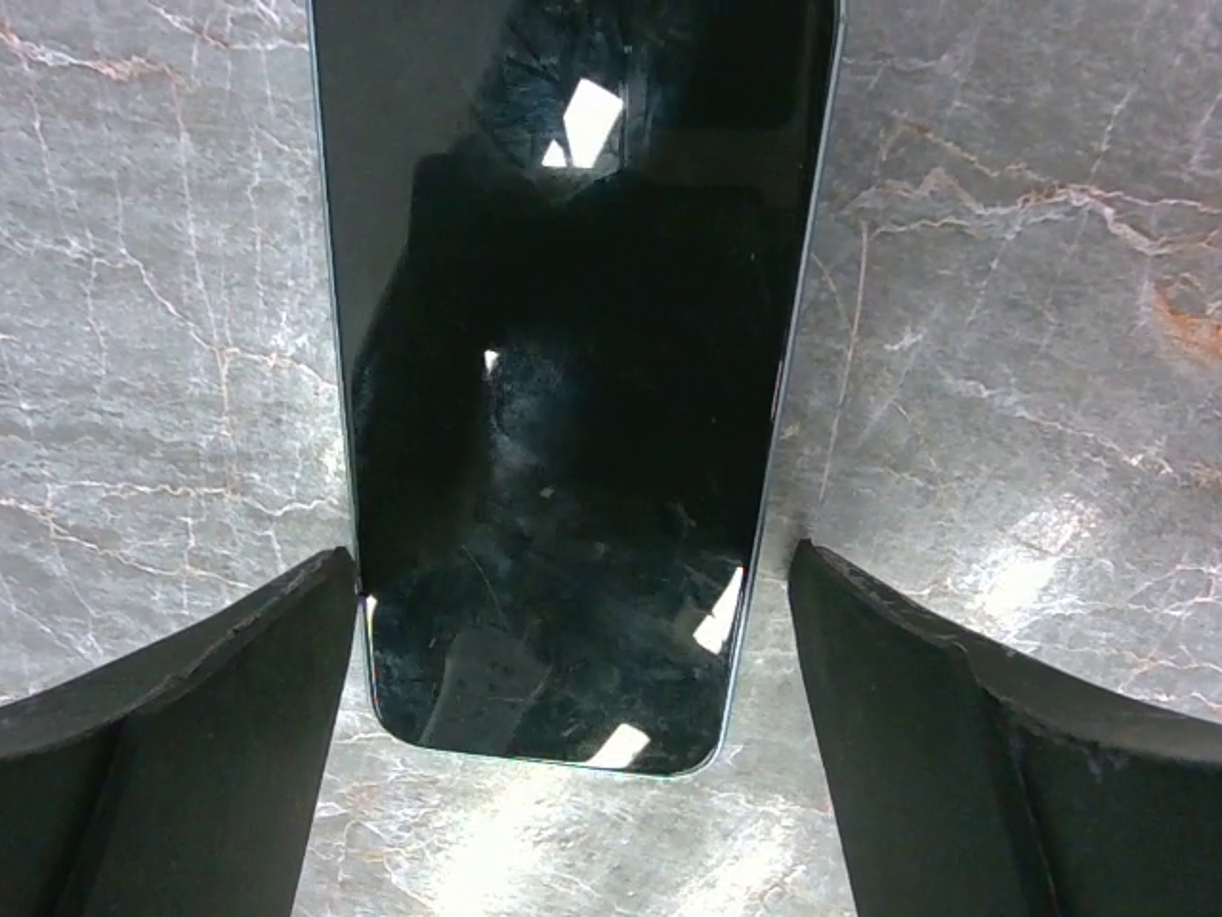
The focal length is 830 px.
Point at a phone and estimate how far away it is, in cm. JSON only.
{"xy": [573, 142], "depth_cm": 11.8}
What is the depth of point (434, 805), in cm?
18.7
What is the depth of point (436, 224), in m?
0.124
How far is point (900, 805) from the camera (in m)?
0.099
